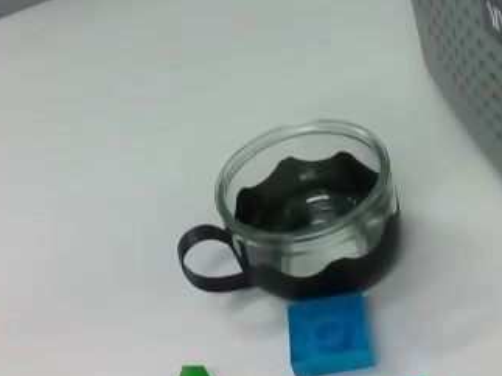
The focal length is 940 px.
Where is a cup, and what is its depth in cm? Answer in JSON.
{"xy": [305, 199], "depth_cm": 43.3}
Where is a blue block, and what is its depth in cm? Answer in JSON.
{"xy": [330, 328], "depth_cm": 37.5}
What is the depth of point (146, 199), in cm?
48.8
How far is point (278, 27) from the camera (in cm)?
58.8
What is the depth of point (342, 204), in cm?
42.7
